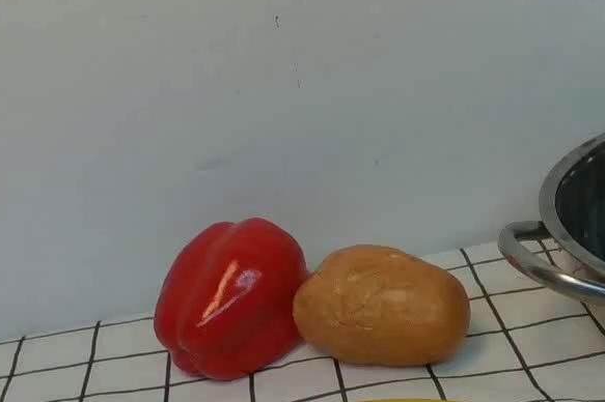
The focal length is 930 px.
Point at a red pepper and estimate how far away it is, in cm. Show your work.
Location: (227, 332)
Edge pixels: (220, 378), (240, 222)
Size in pixels = sqrt((240 - 220)**2 + (378 - 222)**2) = 157 px
Physical size ~ 8.6 cm
Depth = focal length * physical size / size in pixels = 930 * 8.6 / 157 = 50.9 cm
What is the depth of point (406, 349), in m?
0.472
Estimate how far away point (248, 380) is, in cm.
50.6
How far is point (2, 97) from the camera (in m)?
0.528
